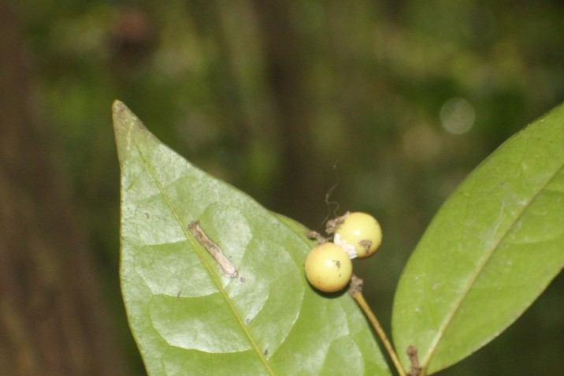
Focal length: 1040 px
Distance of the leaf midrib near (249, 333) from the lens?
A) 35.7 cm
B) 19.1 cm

B) 19.1 cm

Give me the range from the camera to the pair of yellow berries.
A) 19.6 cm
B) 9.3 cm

A) 19.6 cm

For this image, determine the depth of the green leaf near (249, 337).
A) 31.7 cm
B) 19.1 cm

B) 19.1 cm

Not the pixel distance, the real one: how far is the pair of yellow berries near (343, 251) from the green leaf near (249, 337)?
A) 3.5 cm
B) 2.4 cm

B) 2.4 cm

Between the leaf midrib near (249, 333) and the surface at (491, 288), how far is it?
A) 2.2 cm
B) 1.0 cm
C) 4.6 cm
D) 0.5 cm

C) 4.6 cm

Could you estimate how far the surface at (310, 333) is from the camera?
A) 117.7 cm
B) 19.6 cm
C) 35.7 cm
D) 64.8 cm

B) 19.6 cm

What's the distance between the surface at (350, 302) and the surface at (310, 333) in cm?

1.1 cm.

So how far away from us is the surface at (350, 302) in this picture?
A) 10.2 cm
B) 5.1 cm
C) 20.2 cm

C) 20.2 cm

